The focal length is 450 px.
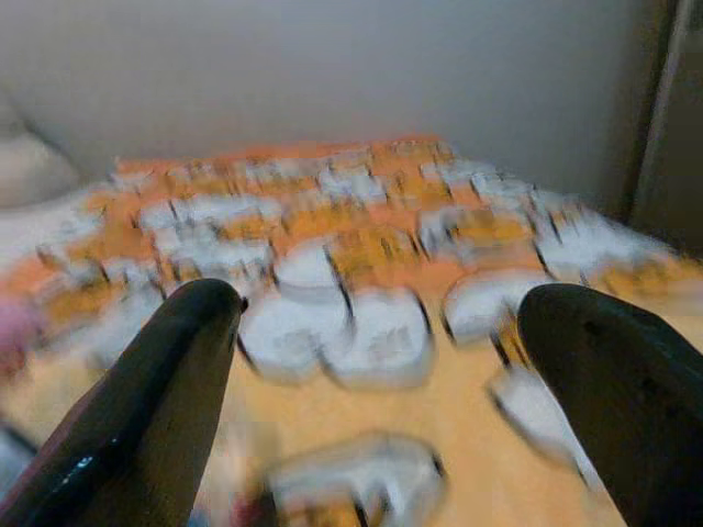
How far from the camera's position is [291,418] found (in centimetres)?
32.6

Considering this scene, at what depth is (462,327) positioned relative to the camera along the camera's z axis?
0.402m

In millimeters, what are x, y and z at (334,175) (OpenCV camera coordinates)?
(-33, -174, 918)

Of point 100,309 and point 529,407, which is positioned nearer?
point 529,407

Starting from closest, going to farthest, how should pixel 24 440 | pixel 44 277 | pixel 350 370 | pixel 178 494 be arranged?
pixel 178 494 → pixel 24 440 → pixel 350 370 → pixel 44 277

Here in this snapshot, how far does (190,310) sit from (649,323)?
7.9cm

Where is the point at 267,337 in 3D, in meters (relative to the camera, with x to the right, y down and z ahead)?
(-0.078, 0.073, 0.425)

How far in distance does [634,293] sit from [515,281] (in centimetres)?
10.8

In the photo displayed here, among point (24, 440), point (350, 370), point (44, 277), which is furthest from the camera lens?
point (44, 277)

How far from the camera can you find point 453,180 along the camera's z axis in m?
0.819

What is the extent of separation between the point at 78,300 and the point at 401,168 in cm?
62.2

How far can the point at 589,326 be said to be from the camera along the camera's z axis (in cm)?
8.0

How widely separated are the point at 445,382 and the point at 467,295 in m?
0.131

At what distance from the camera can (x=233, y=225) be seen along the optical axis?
716 mm

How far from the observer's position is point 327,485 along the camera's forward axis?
0.268m

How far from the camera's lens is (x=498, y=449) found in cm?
28.2

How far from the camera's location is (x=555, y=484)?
0.843 feet

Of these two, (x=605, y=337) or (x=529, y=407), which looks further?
(x=529, y=407)

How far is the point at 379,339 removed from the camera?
40.2 centimetres

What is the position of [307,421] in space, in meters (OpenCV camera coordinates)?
(-0.031, 0.115, 0.322)

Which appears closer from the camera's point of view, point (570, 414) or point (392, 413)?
point (570, 414)

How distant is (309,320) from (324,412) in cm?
12.8

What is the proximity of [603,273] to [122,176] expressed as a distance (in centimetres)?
96.6
